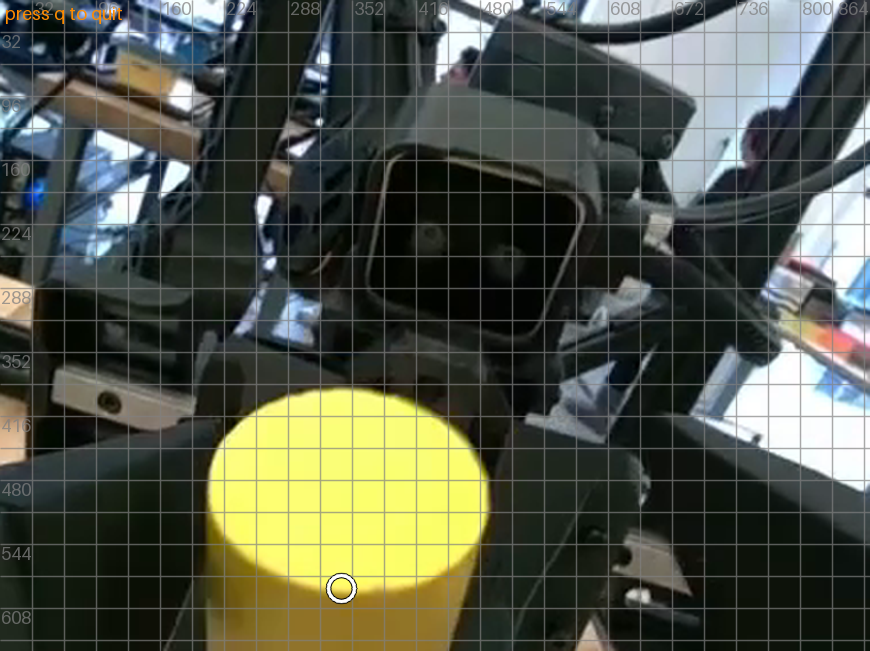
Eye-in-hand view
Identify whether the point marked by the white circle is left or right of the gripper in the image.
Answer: left
